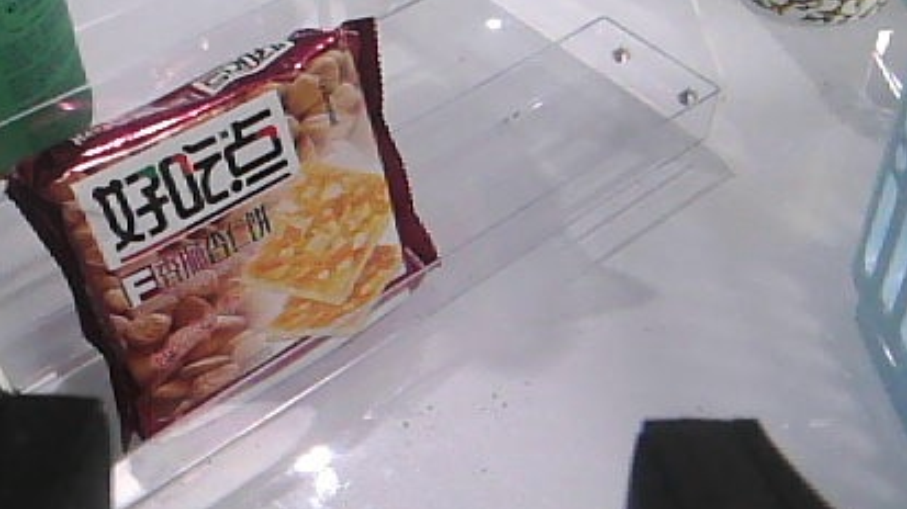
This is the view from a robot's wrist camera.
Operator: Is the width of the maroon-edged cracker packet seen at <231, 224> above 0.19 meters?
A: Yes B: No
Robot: B
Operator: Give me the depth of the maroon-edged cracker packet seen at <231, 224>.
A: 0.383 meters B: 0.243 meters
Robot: A
